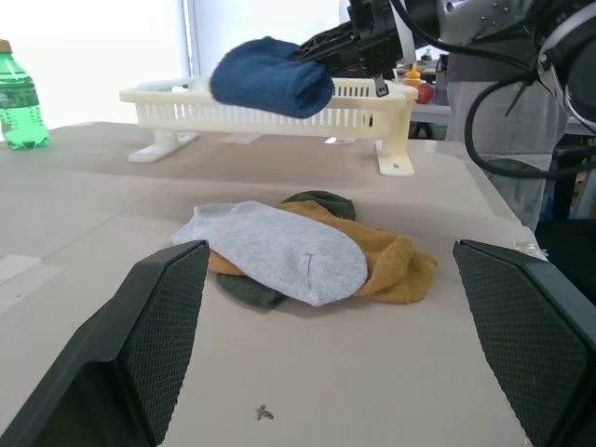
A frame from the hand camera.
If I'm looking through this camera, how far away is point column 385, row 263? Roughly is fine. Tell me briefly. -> 244 millimeters.
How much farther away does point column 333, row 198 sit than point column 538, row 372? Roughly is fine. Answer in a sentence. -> It's 294 millimeters deeper.
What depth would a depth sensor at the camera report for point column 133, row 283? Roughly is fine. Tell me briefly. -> Maybe 71 millimeters.
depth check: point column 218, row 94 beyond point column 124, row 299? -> Yes.
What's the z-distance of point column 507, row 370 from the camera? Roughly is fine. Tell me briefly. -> Roughly 77 millimeters.
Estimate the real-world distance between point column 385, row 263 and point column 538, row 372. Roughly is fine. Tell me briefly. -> 177 millimeters
